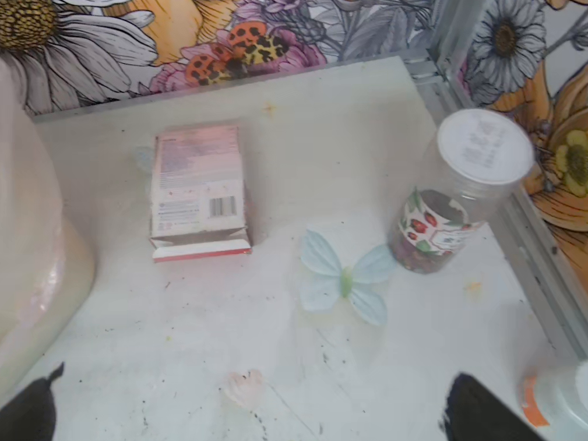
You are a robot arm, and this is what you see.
Can you tell me which way the gripper should slide sideways to line up with the small pink-and-red carton at (x=199, y=194)? -> left
Hey, can you tell me whether the gripper is to the left of the orange label at (x=530, y=403)? -> yes
quick one: does the small pink-and-red carton at (x=199, y=194) move right or left to get to the dark reddish dried flower tea at (x=418, y=255)? -> right
The small pink-and-red carton at (x=199, y=194) won't move. To reach it, does the orange label at (x=530, y=403) go up or down in the image? -> up
In this photo, which way must the orange label at (x=530, y=403) travel vertically to reach the dark reddish dried flower tea at (x=418, y=255): up or down? -> up
